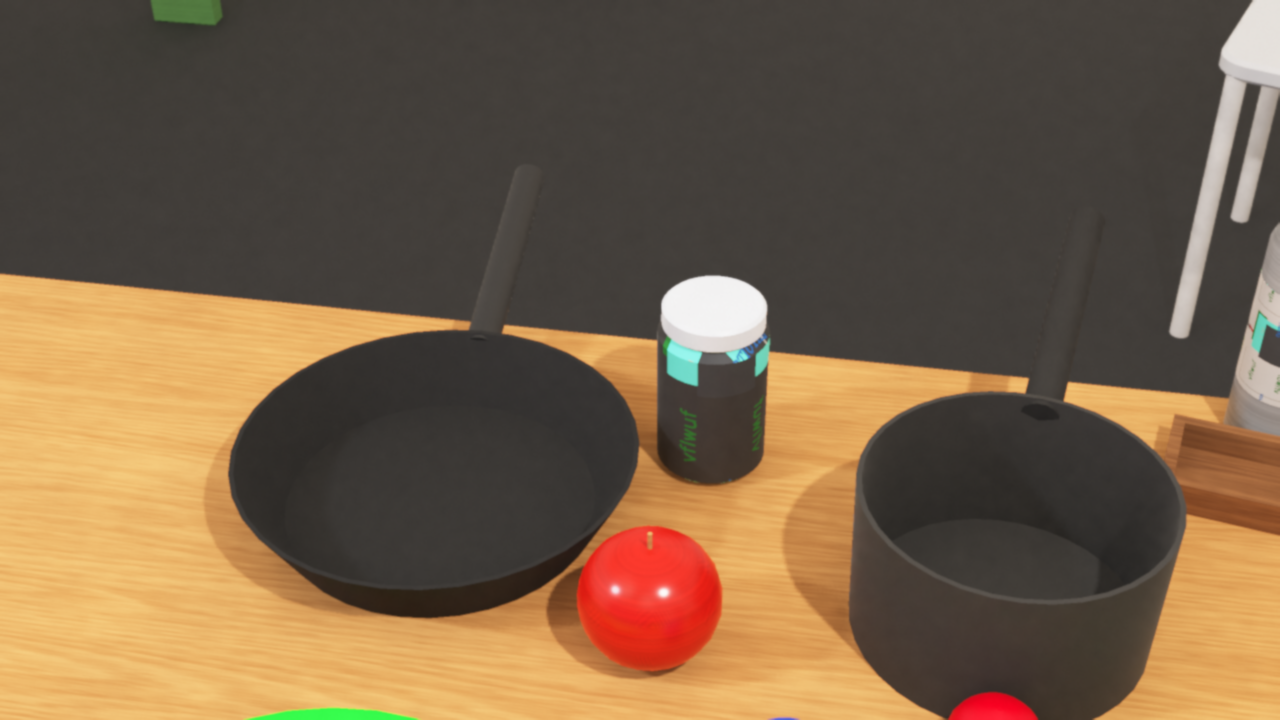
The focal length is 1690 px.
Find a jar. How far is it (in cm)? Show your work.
Location: (712, 379)
Opposite edges: (713, 276), (713, 483)
Size in pixels = 483 - 276 = 207 px
True size ≈ 12.6 cm
Distance = focal length * true size / size in pixels = 1690 * 12.6 / 207 = 102.9 cm
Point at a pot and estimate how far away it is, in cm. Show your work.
Location: (1016, 534)
Opposite edges: (859, 463), (1164, 463)
Size in pixels = 1164 - 859 = 305 px
True size ≈ 16.2 cm
Distance = focal length * true size / size in pixels = 1690 * 16.2 / 305 = 89.8 cm
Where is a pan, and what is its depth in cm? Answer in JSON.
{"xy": [439, 457], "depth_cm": 105.0}
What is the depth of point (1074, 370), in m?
2.487
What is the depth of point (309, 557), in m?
0.977
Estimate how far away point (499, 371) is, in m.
1.086
